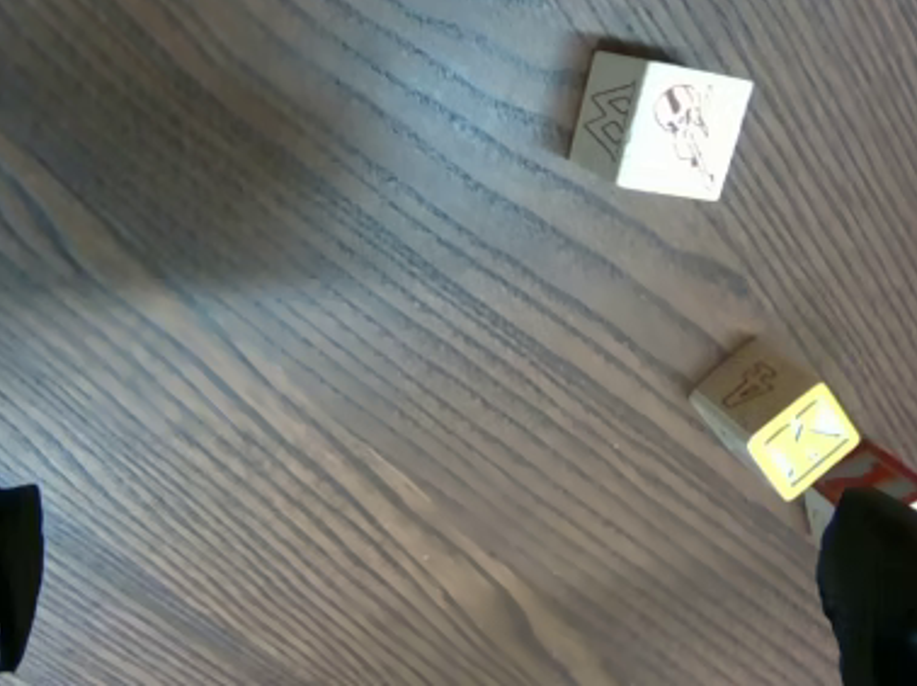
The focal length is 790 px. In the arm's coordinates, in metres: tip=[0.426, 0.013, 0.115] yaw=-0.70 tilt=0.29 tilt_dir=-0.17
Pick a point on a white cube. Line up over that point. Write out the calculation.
White cube: at (658, 124)
Going straight down, the gripper lands at: (282, 241)
Offset right in the image ~ 0.087 m
Offset up in the image ~ 0.032 m
Image right, in the arm's axes = (cos(yaw), sin(yaw)) = (cos(-0.70), sin(-0.70)) = (0.765, -0.644)
Image up, in the arm's axes = (-sin(yaw), cos(yaw)) = (0.644, 0.765)
Move = offset right * image right + offset up * image up = 0.087 * (0.765, -0.644) + 0.032 * (0.644, 0.765) = (0.087, -0.032) m
Goal = tip + move = (0.426, 0.013) + (0.087, -0.032) = (0.513, -0.019) m
Length of the move = sqrt(0.087**2 + (-0.032)**2) = 0.093 m
Lined up before the move (within 0.02 m)? 0.093 >= 0.02, so no
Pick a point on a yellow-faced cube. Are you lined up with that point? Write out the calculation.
Yellow-faced cube: at (767, 406)
Going straight down, the gripper lands at: (282, 241)
Offset right in the image ~ 0.135 m
Offset up in the image ~ -0.051 m
Image right, in the arm's axes = (cos(yaw), sin(yaw)) = (cos(-0.70), sin(-0.70)) = (0.765, -0.644)
Image up, in the arm's axes = (-sin(yaw), cos(yaw)) = (0.644, 0.765)
Move = offset right * image right + offset up * image up = 0.135 * (0.765, -0.644) + (-0.051) * (0.644, 0.765) = (0.070, -0.126) m
Goal = tip + move = (0.426, 0.013) + (0.070, -0.126) = (0.496, -0.113) m
Length of the move = sqrt(0.070**2 + (-0.126)**2) = 0.144 m
Lined up (within 0.02 m)? 0.144 >= 0.02, so no
